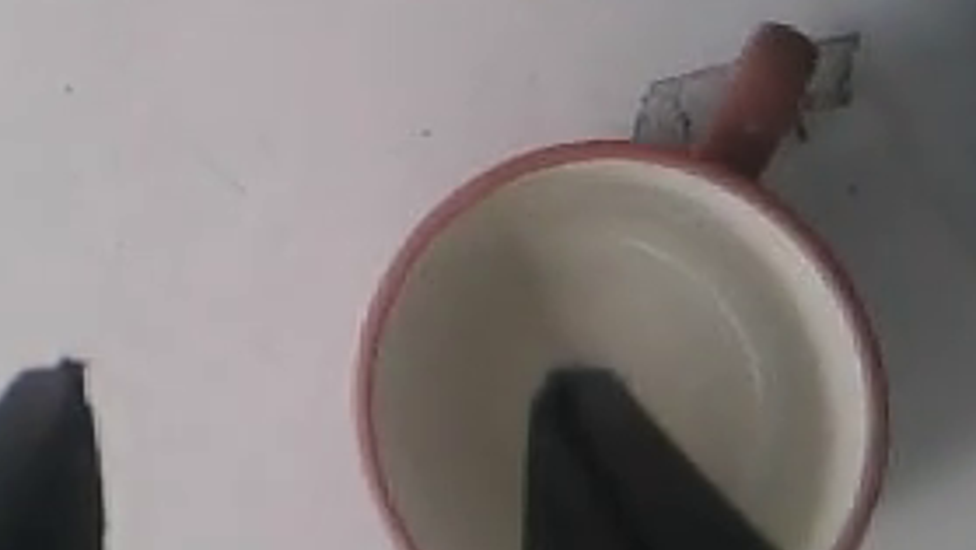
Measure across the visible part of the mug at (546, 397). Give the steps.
Actual size ≈ 8.1 cm
Edge pixels: (357, 439), (869, 326)
Size in the image = sqrt((869 - 357)^2 + (439 - 326)^2) = 524 px
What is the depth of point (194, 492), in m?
0.361
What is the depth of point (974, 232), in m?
0.352
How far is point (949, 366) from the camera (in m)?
0.347
